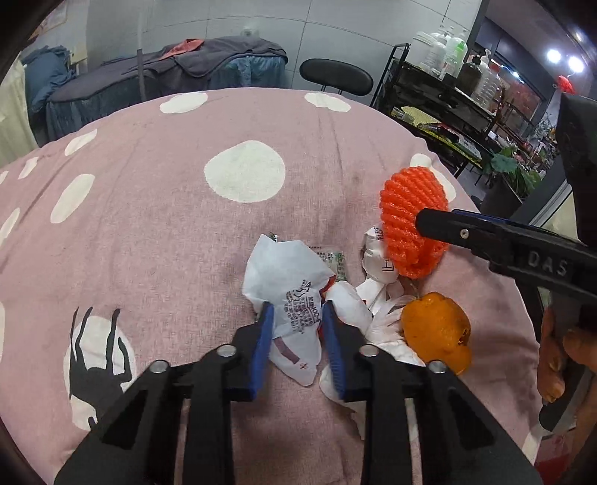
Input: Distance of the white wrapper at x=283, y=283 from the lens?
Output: 11.7 cm
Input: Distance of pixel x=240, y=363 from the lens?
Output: 7.5 cm
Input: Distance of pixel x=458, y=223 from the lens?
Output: 9.7 cm
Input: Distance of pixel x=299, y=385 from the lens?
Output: 10.9 cm
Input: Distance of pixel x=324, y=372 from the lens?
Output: 11.3 cm
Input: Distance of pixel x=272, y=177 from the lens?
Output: 18.3 cm
